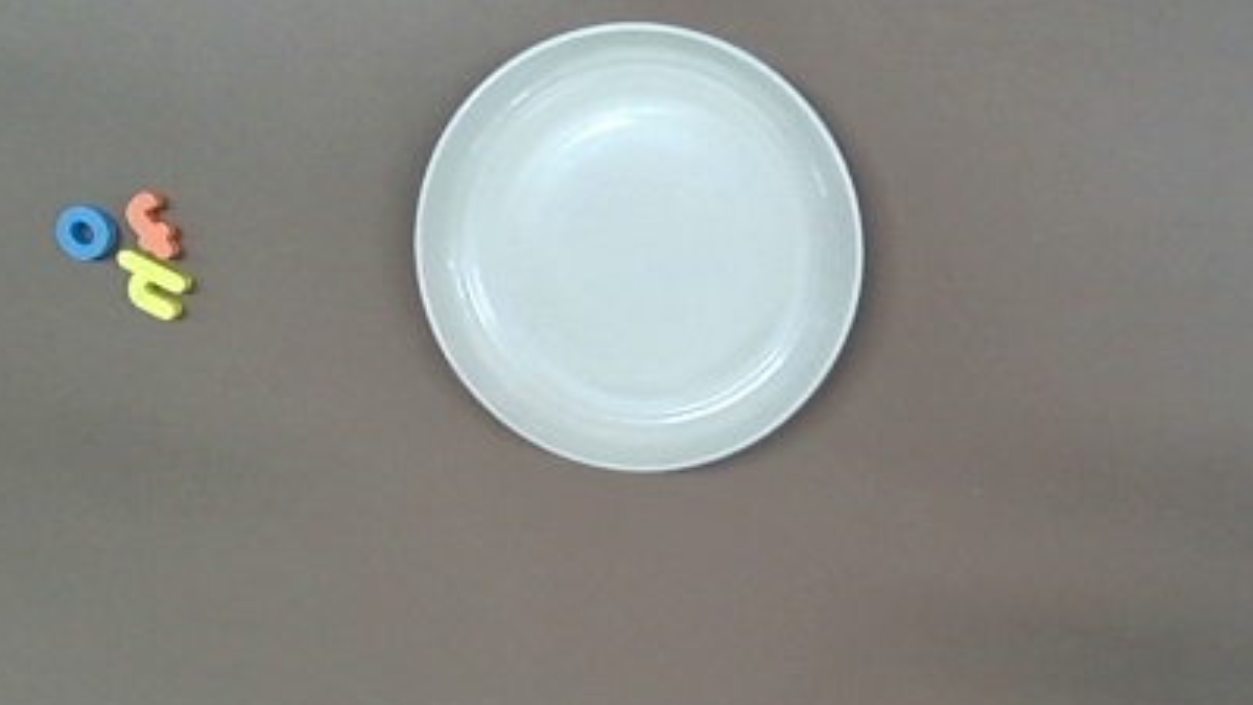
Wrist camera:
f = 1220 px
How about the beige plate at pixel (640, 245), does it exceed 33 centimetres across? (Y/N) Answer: N
